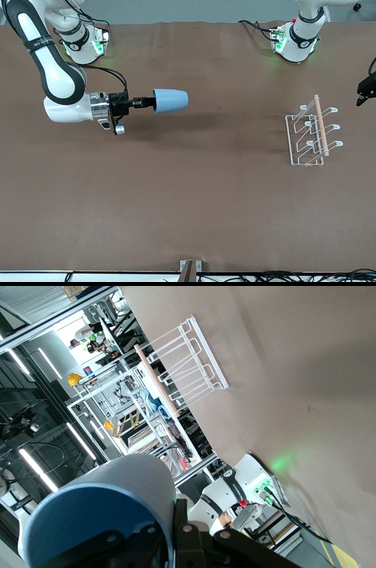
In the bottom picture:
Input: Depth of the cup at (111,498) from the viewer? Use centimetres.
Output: 18.2 centimetres, roughly.
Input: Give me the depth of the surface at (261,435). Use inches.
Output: I'd say 28.1 inches.
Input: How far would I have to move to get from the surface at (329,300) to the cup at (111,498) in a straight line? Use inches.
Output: approx 13.3 inches
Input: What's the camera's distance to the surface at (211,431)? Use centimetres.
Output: It's 132.8 centimetres away.
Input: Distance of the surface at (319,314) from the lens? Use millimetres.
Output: 304 millimetres.
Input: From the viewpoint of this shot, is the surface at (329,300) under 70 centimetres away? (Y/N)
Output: Y.
